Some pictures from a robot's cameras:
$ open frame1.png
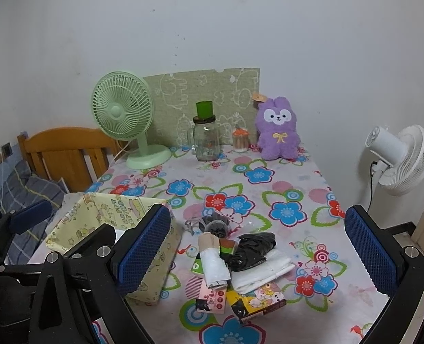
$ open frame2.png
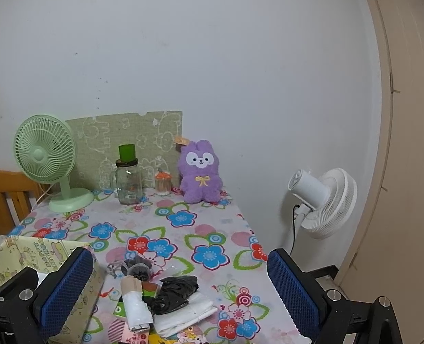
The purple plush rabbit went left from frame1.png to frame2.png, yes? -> yes
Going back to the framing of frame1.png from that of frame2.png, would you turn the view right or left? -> left
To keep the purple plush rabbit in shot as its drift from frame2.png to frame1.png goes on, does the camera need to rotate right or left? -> right
